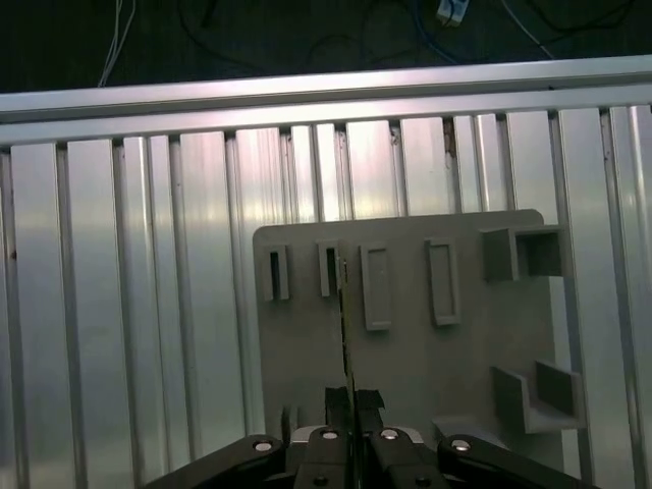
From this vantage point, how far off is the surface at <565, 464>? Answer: 0.286 meters
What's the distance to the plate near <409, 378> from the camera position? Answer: 0.278 meters
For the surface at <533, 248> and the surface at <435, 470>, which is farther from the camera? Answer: The surface at <533, 248>
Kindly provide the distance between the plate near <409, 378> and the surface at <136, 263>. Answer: 0.207 meters
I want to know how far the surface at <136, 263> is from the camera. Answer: 0.284 meters
